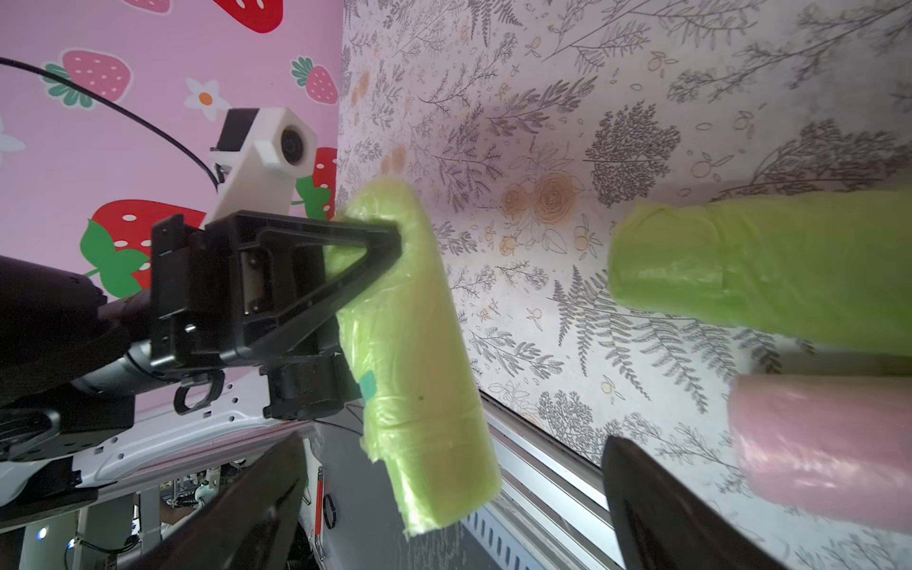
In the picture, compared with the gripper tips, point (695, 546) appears lower.
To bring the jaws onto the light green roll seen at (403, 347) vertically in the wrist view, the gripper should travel 0.5 cm up.
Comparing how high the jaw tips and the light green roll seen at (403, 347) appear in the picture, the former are lower.
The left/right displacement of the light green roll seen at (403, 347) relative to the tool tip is 2.0 cm to the left.
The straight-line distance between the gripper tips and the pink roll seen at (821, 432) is 14.9 cm.
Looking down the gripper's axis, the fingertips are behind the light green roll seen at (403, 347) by 4.5 cm.
